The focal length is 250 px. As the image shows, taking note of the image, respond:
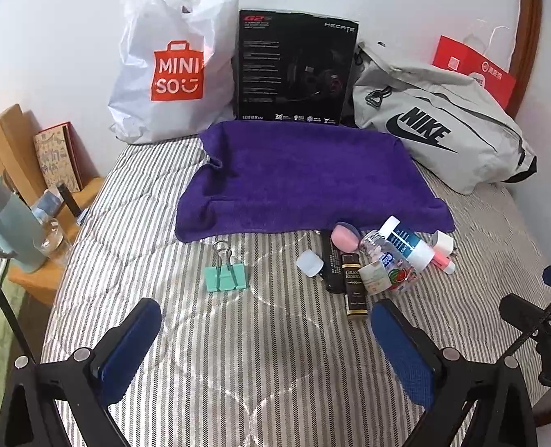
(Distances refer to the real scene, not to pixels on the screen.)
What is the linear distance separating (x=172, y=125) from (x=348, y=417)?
477 mm

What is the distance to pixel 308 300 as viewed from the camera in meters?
0.249

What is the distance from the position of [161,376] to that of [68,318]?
13.9 cm

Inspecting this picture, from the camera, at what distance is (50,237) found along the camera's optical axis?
14.98 inches

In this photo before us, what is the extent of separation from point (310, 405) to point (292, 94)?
18.79 inches

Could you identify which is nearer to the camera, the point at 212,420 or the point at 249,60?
the point at 212,420

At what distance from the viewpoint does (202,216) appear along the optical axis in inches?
10.72

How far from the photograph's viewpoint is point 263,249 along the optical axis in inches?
11.31

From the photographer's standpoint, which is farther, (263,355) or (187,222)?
(187,222)

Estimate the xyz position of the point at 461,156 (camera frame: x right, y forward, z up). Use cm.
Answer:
(33.3, 34.7, 12.1)

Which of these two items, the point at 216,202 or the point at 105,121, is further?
the point at 105,121

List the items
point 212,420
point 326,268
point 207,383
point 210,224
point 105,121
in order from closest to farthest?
point 212,420, point 207,383, point 326,268, point 210,224, point 105,121

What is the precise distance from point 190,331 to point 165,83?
0.353m

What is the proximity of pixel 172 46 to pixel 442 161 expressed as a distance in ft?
1.618

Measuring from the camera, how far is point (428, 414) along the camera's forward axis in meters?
0.043

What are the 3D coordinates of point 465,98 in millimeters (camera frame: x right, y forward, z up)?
(357, 326, 236)

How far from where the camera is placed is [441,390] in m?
0.049

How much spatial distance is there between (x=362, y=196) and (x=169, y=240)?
0.271 m

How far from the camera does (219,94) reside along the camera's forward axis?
1.286ft

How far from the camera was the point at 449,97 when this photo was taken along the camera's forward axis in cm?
34.1

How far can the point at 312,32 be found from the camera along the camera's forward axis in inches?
13.23

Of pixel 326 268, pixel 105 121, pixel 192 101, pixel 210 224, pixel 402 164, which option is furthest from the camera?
pixel 105 121

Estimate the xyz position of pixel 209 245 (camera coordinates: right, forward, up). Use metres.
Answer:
(-0.077, 0.286, -0.026)
